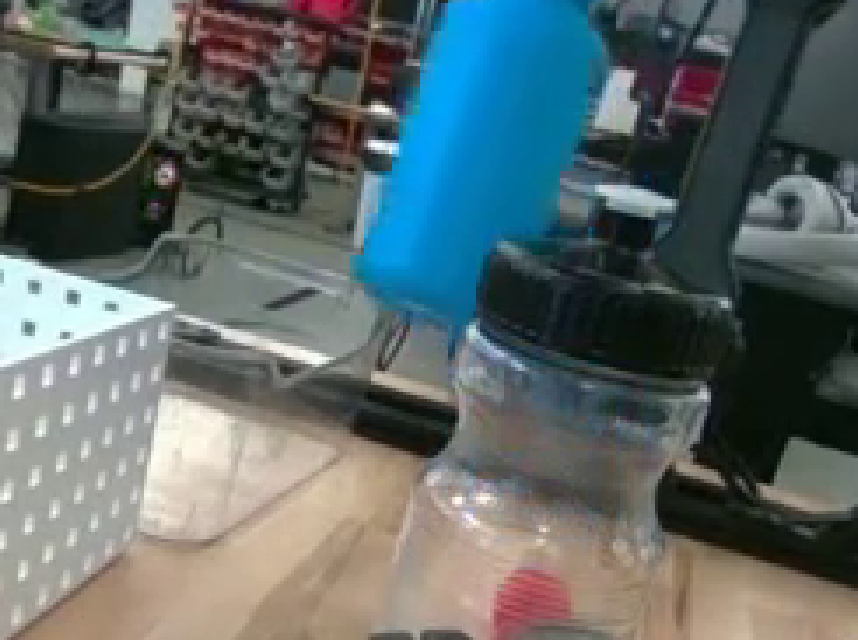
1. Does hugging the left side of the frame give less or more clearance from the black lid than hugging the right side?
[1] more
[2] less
1
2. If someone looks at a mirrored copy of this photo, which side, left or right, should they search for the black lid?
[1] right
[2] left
2
